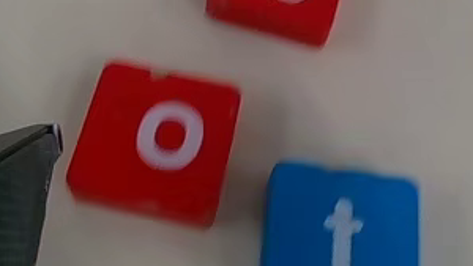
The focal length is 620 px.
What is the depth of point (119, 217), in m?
0.14
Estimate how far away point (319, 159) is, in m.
0.15
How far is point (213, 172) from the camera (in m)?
0.13
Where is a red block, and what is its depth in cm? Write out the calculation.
Pixel: (153, 145)
Edges: (85, 126), (227, 159)
Size in pixels = √((227 - 85)² + (159 - 126)²) = 146 px
Physical size ≈ 3.1 cm
Depth = focal length × physical size / size in pixels = 620 × 3.1 / 146 = 13.2 cm
